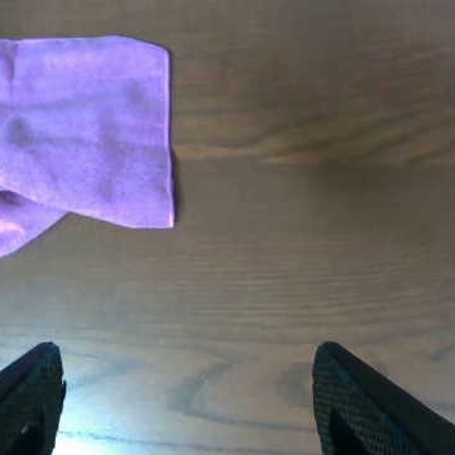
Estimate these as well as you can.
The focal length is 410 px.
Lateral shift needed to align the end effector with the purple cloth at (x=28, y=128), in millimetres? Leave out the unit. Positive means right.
-134
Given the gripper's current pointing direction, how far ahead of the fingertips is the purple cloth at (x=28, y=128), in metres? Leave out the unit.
0.279
